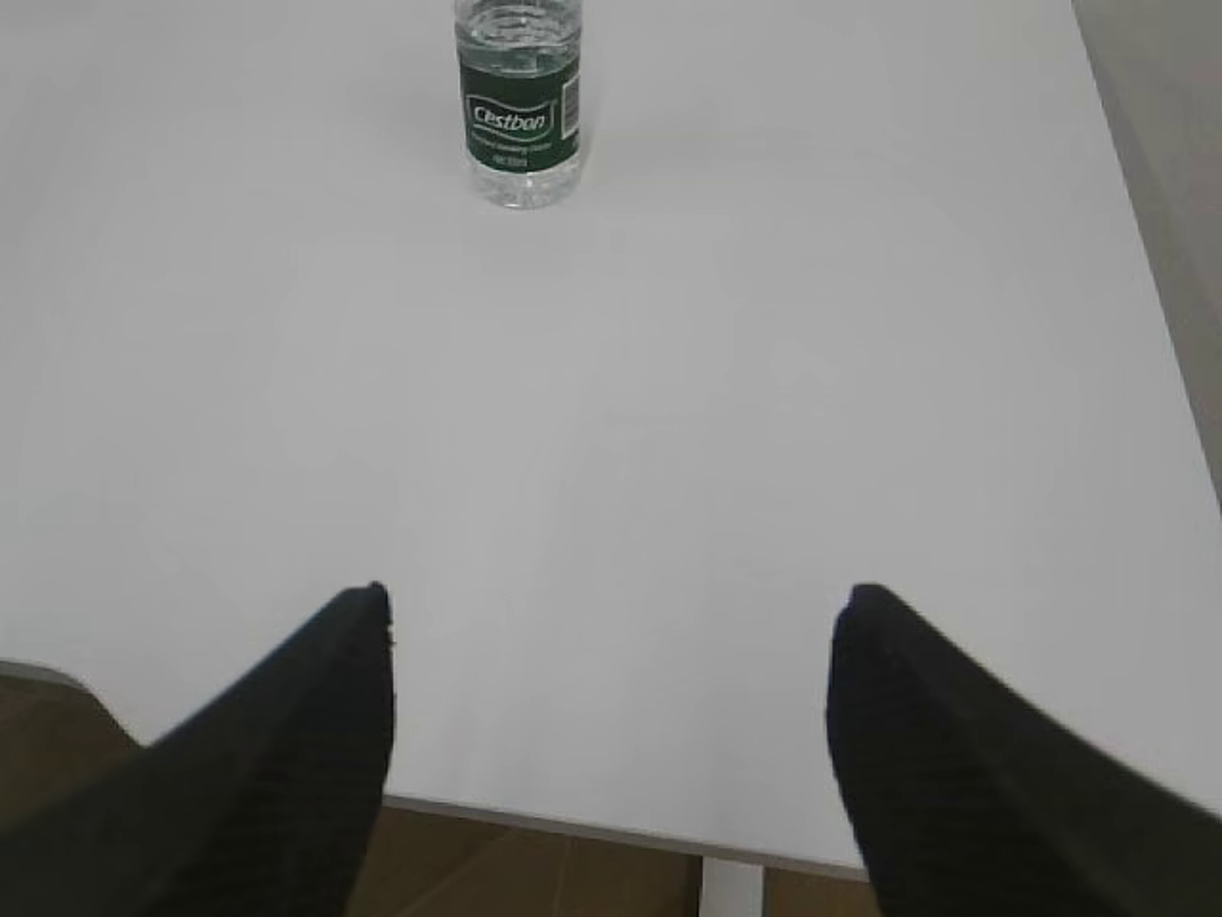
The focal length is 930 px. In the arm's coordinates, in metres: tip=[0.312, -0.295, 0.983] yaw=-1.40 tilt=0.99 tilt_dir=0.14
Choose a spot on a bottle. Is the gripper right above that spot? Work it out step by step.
Bottle: at (520, 102)
Spot straight below the gripper: (568, 863)
Error right in the picture: about -0.025 m
Error up in the picture: about 0.322 m
Picture right, in the arm's axes = (cos(yaw), sin(yaw)) = (cos(-1.40), sin(-1.40)) = (0.170, -0.985)
Picture up, in the arm's axes = (-sin(yaw), cos(yaw)) = (0.985, 0.170)
Move = error right * picture right + error up * picture up = -0.025 * (0.170, -0.985) + 0.322 * (0.985, 0.170) = (0.313, 0.079) m
Goal = tip + move = (0.312, -0.295) + (0.313, 0.079) = (0.625, -0.216) m
Distance to move = sqrt(0.313^2 + 0.079^2) = 0.323 m
Lined up (within 0.02 m)? 0.323 >= 0.02, so no
